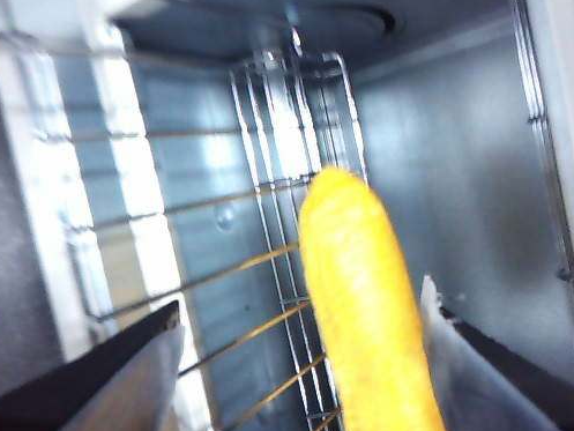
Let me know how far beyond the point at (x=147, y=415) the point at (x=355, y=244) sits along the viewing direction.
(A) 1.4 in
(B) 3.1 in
B

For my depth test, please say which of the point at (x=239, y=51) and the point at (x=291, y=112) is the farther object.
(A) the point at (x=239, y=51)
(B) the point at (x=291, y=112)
B

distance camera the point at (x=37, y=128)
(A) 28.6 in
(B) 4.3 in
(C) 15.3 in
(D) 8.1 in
D

